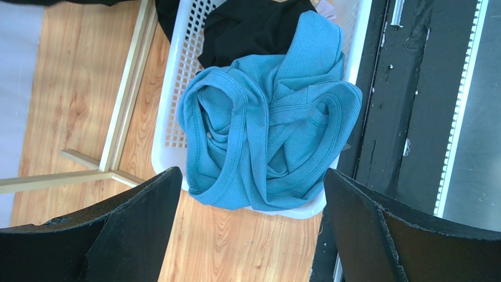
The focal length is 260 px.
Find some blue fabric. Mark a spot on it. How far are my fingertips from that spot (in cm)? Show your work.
Where the fingertips would meet: at (252, 176), depth ≈ 14.9 cm
Blue fabric: at (268, 110), depth ≈ 29.3 cm
Forward = object depth − fingertip depth = 29.3 − 14.9 = 14.4 cm
Right of the fingertips ≈ 1.8 cm
Down from the fingertips ≈ -5.7 cm
Total distance = √(forward² + right² + down²) = √(14.4² + 1.8² + (-5.7)²) = 15.6 cm
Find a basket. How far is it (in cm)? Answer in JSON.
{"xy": [166, 143], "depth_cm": 39.3}
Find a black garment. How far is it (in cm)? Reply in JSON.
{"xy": [251, 26], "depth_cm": 33.9}
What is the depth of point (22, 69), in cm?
57.7
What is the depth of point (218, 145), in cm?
32.6
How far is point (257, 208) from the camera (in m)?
0.324
